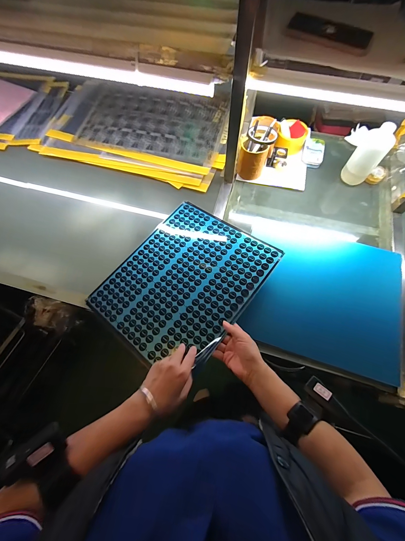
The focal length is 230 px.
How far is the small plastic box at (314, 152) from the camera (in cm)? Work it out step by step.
Opposite edges: (316, 138), (310, 168)
Actual span ≈ 10.0 cm
Span in pixels = √((316 − 310)² + (168 − 138)²) = 31 px
Distance = focal length × actual span ÷ span in pixels = 230 × 10.0 ÷ 31 = 74.2 cm
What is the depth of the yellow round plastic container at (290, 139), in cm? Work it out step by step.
Opposite edges: (302, 121), (288, 155)
Actual span ≈ 12.0 cm
Span in pixels = √((302 − 288)² + (155 − 121)²) = 37 px
Distance = focal length × actual span ÷ span in pixels = 230 × 12.0 ÷ 37 = 74.6 cm
